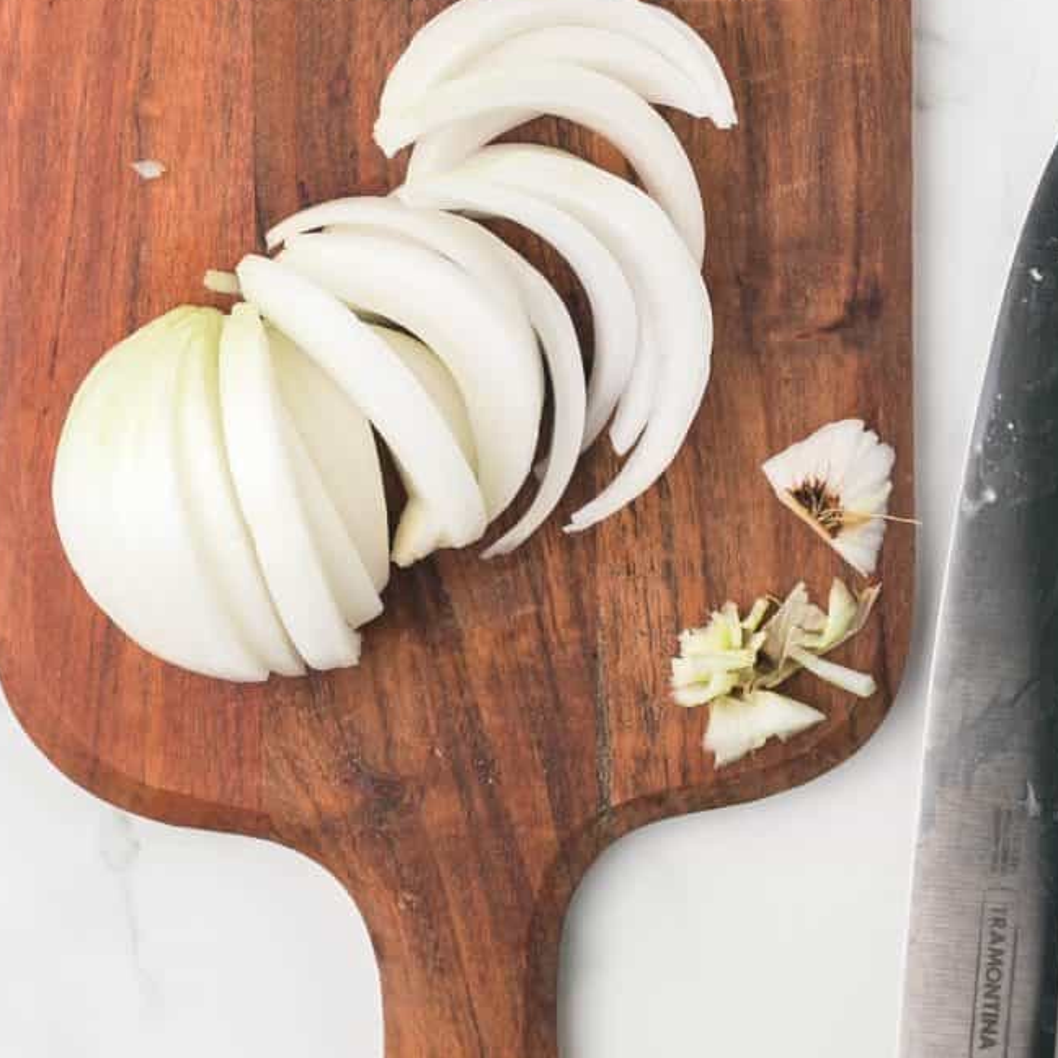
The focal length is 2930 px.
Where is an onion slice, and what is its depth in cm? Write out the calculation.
Location: (647, 270)
Opposite edges: (554, 152), (681, 441)
Size in the image = √((681 - 554)² + (441 - 152)²) = 316 px
True size ≈ 6.0 cm
Distance from the camera = focal length · true size / size in the image = 2930 · 6.0 / 316 = 55.6 cm
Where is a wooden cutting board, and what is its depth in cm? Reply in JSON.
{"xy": [280, 111], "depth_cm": 57.8}
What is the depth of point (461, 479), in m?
0.545
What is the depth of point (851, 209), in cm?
57.8
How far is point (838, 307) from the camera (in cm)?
57.8
